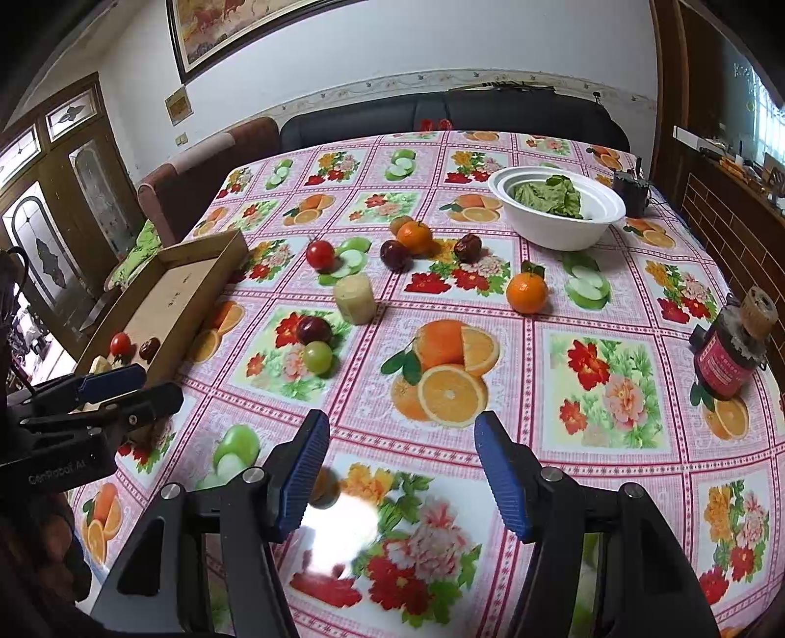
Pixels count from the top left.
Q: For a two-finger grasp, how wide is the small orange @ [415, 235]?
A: About 37 mm
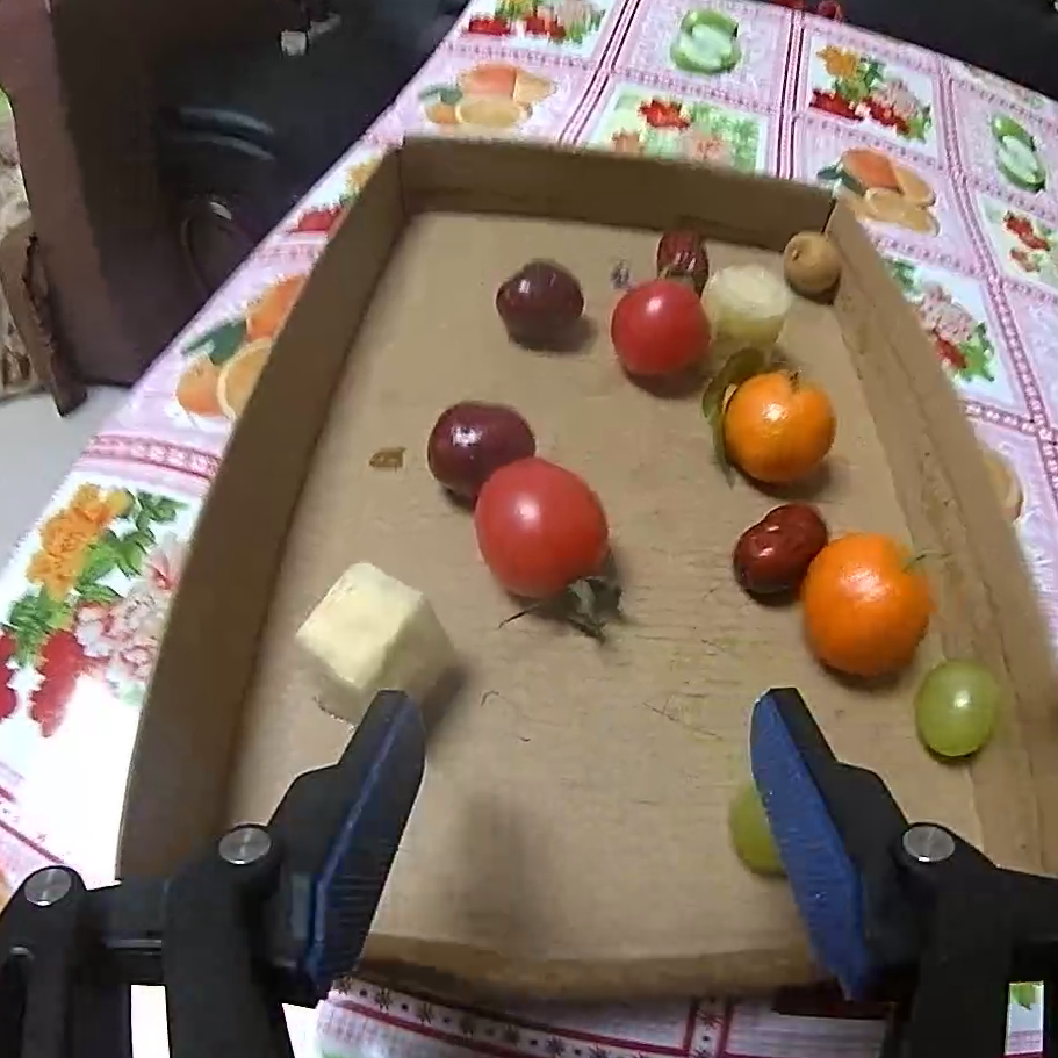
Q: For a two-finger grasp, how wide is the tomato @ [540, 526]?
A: About 30 mm
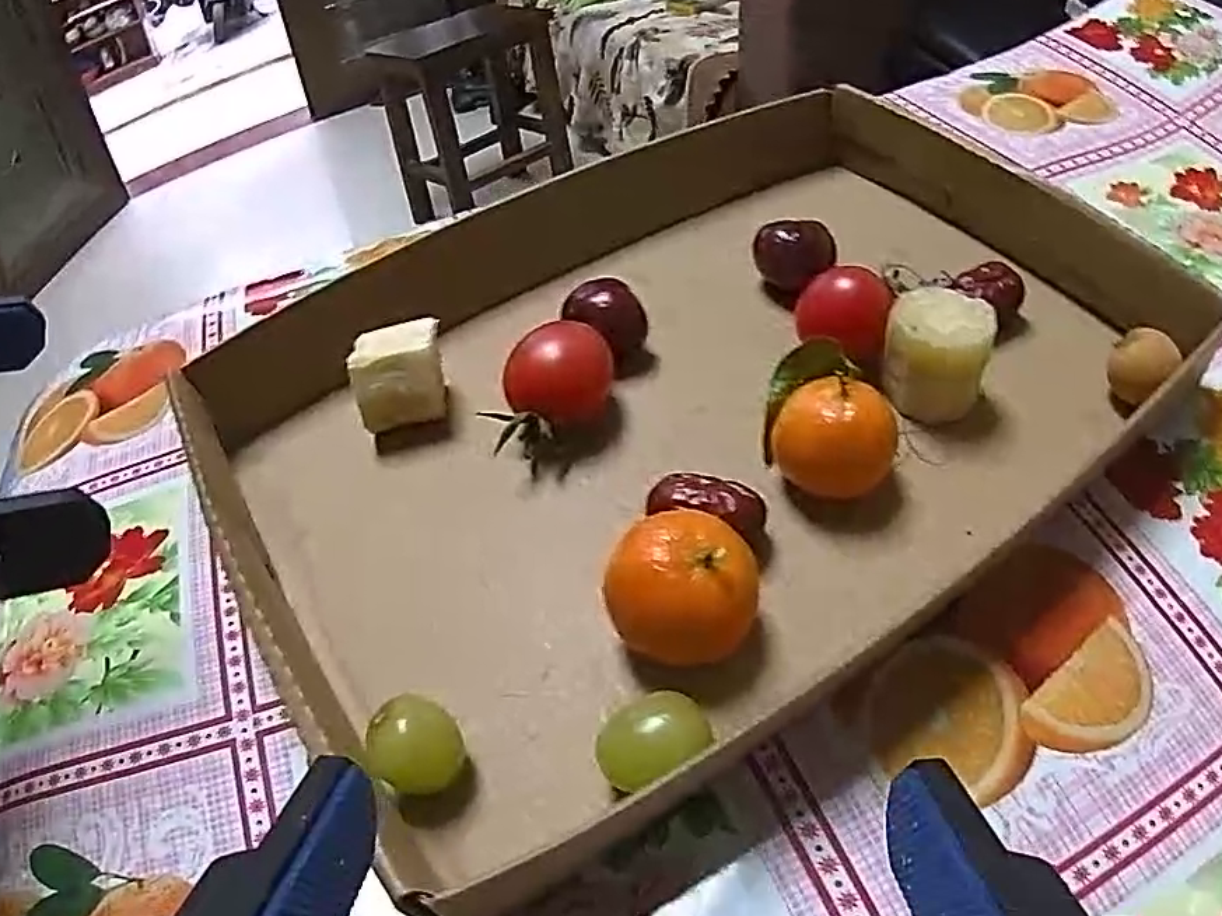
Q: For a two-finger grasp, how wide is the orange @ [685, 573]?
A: About 35 mm
